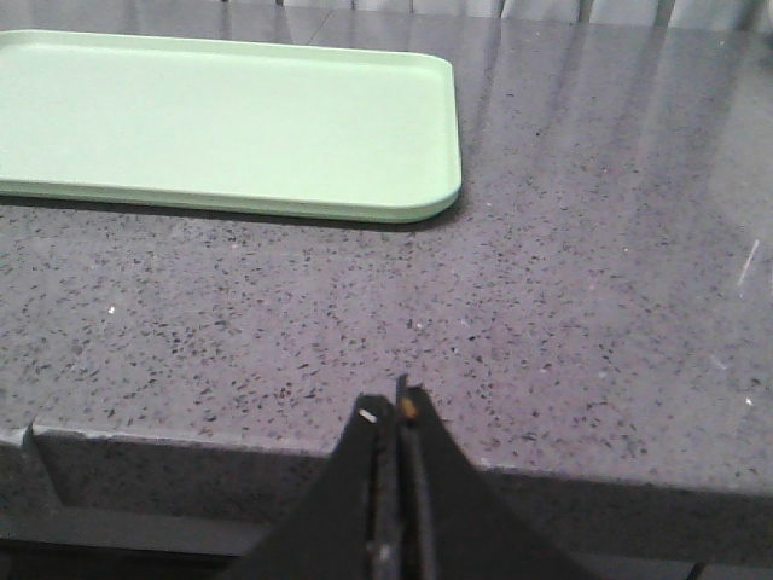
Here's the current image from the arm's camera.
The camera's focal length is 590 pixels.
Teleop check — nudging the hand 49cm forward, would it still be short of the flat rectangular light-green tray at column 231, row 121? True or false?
false
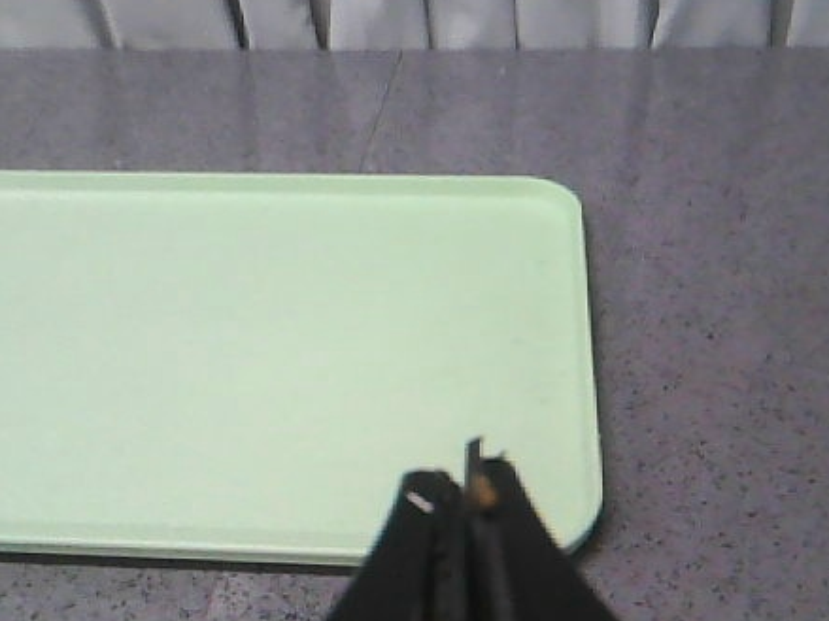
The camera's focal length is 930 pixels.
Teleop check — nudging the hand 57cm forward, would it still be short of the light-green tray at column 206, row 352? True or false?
false
